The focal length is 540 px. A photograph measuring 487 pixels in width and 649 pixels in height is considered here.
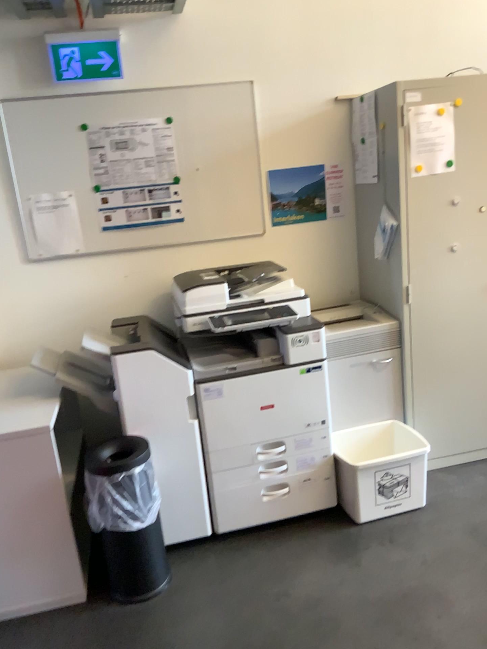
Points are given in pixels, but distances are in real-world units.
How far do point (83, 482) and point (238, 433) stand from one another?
2.16 ft

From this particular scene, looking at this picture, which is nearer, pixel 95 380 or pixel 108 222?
pixel 95 380

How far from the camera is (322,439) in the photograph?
245 centimetres

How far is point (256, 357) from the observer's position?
237 centimetres

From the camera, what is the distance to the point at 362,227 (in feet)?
9.29

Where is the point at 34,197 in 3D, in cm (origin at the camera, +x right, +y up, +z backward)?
(-99, 61, -256)

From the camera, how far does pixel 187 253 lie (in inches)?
110

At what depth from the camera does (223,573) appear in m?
2.24

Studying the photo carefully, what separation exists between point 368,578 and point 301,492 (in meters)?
0.48

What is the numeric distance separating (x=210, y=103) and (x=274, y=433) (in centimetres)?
162

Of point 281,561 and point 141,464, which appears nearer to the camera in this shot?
point 141,464

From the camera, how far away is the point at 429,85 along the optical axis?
2.35 meters

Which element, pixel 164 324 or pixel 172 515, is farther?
pixel 164 324

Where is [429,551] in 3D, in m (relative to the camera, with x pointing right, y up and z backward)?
(0.77, -0.93, -2.24)

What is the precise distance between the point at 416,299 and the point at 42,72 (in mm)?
2040

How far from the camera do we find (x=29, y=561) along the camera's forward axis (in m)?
2.07

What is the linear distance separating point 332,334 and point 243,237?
0.74m

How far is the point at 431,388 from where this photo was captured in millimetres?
2729

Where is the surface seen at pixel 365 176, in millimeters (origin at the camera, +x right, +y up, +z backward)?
(606, 732, -2672)

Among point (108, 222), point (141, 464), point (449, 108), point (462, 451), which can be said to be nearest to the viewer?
point (141, 464)

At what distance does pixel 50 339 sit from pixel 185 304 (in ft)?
2.78

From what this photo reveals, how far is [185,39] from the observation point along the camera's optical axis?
2.55 meters

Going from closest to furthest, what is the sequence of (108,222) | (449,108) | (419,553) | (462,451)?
(419,553) → (449,108) → (108,222) → (462,451)
